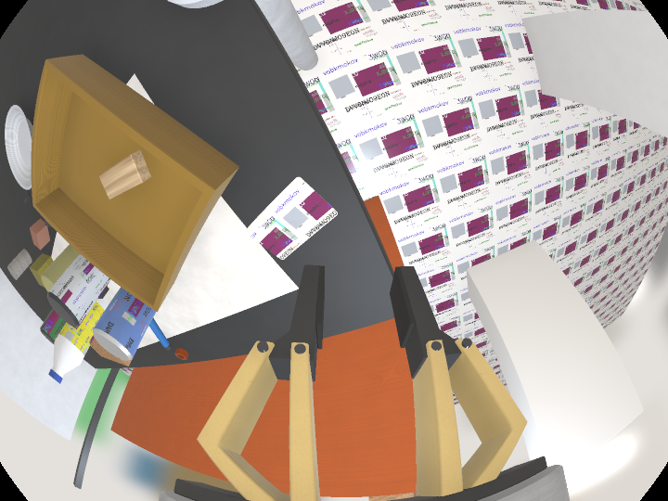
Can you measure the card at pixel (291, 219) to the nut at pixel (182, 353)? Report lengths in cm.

40.0 centimeters

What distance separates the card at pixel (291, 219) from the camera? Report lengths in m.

0.240 meters

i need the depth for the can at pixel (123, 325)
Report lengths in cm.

21.4 centimeters

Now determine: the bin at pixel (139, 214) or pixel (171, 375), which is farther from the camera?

Pixel (171, 375)

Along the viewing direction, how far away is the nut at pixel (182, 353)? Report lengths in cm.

40.8 centimeters

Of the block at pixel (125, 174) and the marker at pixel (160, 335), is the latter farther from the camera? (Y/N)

Y

